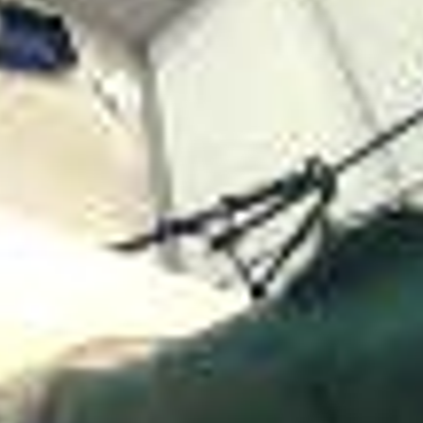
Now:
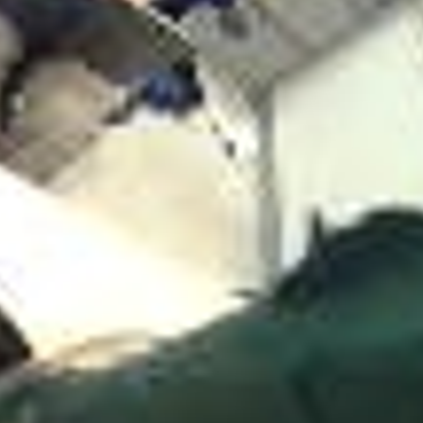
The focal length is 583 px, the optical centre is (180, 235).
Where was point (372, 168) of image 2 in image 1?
[249, 107]
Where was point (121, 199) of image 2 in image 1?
[2, 167]
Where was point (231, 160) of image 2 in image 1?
[113, 114]
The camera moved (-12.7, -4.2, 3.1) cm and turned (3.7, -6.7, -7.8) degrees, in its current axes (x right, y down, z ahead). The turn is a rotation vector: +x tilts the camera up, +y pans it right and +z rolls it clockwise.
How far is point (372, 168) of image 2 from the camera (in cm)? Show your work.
Match in image 1: (249, 107)
Lens distortion: too large to triangulate
Depth: about 191.3 cm
